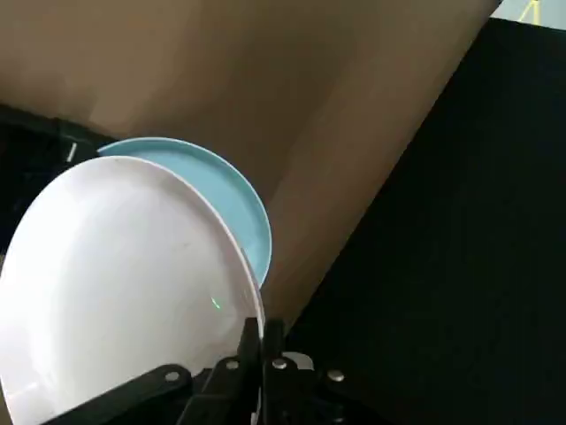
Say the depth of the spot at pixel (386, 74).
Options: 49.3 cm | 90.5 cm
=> 49.3 cm
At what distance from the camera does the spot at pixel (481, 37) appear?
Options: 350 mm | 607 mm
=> 607 mm
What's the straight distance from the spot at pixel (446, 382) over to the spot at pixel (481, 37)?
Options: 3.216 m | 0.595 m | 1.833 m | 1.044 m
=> 0.595 m
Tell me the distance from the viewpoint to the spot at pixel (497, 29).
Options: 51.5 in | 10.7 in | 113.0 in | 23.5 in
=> 23.5 in
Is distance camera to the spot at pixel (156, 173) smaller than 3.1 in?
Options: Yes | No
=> No
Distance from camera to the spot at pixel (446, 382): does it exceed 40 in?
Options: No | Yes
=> No
